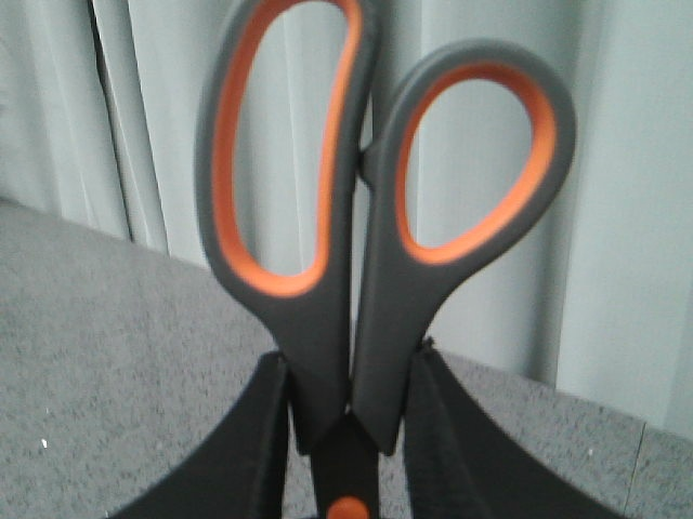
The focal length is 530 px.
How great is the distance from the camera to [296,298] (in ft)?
0.367

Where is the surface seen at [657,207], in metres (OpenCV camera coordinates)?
(0.183, -0.025, 0.319)

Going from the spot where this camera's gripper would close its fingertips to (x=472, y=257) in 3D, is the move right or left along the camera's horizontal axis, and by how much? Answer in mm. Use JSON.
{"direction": "right", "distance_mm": 27}

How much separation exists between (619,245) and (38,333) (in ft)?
1.503

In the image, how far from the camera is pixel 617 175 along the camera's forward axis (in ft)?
1.085

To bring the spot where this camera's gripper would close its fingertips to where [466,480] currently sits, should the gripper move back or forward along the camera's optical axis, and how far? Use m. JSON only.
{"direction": "back", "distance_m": 0.050}

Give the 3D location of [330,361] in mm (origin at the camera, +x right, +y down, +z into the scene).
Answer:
(-4, 24, 110)

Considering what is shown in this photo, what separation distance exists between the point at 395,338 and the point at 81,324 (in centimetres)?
43.1

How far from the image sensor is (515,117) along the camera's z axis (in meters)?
0.362

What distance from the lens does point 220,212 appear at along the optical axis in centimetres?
11.5

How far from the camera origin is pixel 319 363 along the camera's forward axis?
0.360 feet

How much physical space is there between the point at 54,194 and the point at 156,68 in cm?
30.5

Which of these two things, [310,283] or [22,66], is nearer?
[310,283]

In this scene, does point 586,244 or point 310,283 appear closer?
point 310,283

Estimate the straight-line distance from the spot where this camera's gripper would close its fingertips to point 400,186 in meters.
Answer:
0.047

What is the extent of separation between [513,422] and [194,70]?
39.9 cm

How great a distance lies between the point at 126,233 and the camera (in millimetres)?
655

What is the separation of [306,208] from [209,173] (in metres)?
0.345

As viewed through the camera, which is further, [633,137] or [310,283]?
[633,137]

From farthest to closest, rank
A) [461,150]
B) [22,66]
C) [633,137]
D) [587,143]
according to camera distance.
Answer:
[22,66]
[461,150]
[587,143]
[633,137]

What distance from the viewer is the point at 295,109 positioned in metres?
0.422

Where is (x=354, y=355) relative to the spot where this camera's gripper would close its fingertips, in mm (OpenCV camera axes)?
(0, -8, 0)

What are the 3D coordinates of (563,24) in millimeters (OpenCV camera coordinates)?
(136, -143, 342)

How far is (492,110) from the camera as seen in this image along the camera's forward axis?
0.361m

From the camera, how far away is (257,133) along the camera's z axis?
527mm

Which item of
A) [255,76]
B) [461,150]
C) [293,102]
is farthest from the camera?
[255,76]
